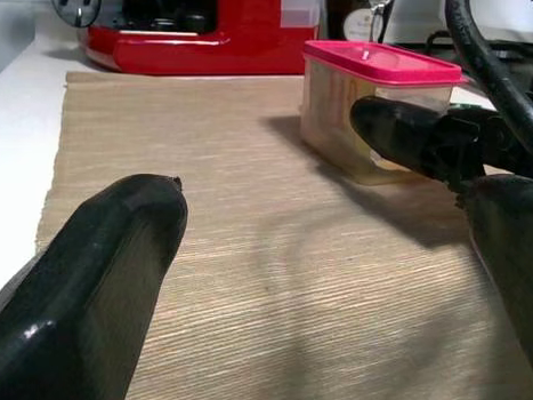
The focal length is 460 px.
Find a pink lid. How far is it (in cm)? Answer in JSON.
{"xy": [379, 63], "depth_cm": 25.1}
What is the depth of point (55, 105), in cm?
35.7
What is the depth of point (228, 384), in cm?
15.5
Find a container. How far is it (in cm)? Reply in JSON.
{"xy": [346, 71], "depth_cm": 25.0}
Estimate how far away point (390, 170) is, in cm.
25.7
